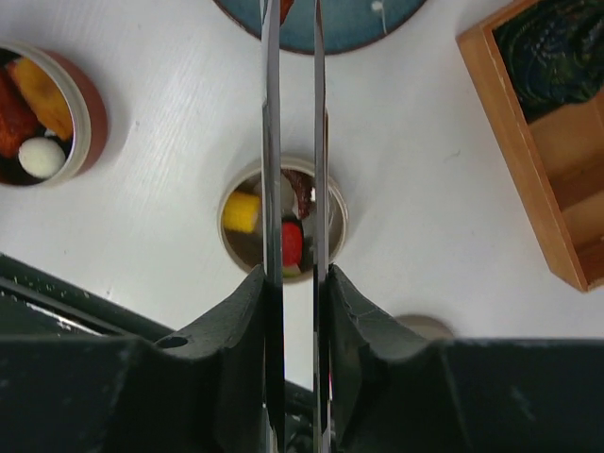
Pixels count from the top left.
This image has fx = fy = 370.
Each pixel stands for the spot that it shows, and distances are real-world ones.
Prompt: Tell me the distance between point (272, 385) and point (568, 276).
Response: approximately 0.351 meters

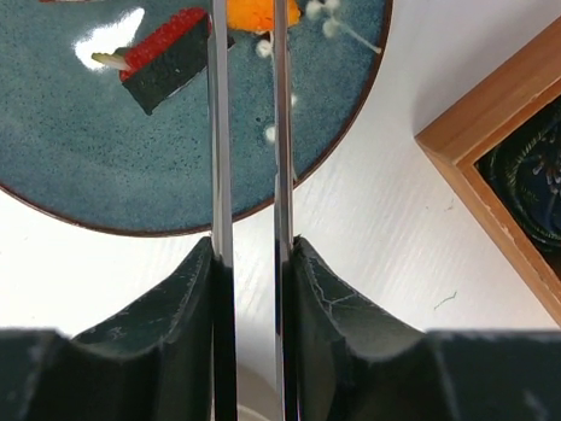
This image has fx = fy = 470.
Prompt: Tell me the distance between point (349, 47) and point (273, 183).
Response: approximately 0.070 meters

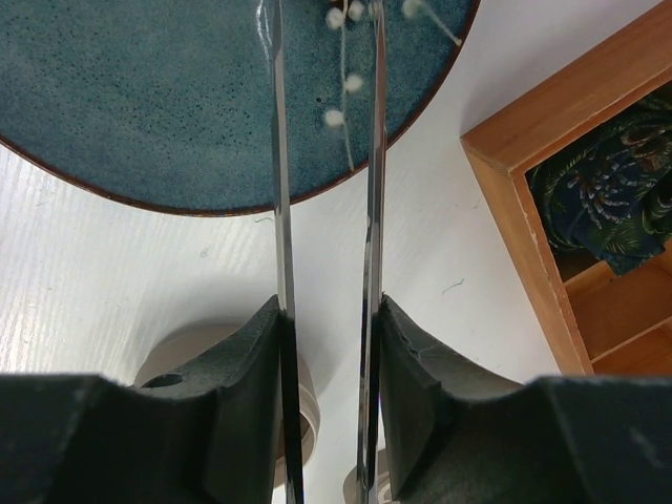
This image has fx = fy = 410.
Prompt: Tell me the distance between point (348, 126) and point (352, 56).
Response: approximately 0.029 meters

